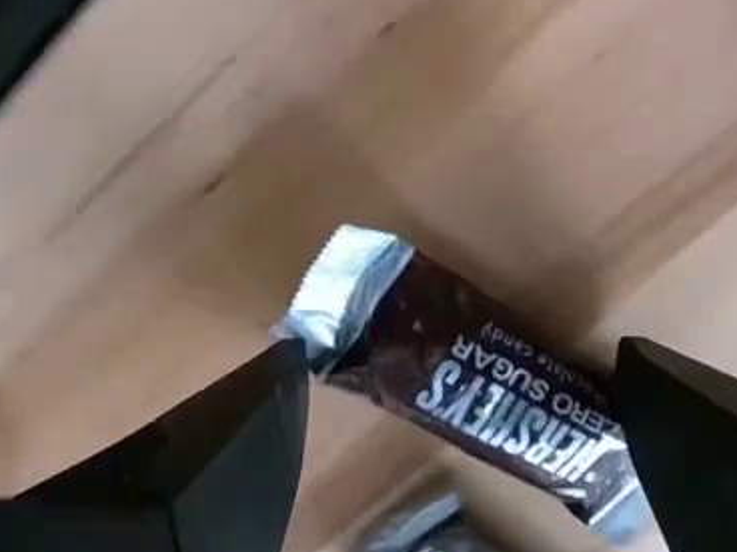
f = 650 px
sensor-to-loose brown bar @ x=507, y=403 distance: 10.2 centimeters
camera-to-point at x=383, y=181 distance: 10.7 centimeters
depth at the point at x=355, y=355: 9.9 centimeters
